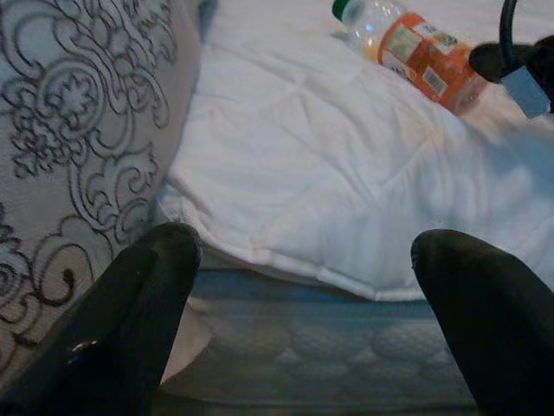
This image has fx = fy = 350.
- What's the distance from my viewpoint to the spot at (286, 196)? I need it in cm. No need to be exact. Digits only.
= 23
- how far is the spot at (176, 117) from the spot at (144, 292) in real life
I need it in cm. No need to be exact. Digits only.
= 21
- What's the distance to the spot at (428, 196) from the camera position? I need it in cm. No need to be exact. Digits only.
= 25
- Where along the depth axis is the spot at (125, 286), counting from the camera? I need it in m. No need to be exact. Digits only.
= 0.07
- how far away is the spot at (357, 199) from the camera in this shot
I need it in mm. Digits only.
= 243
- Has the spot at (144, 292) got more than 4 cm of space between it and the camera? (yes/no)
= yes
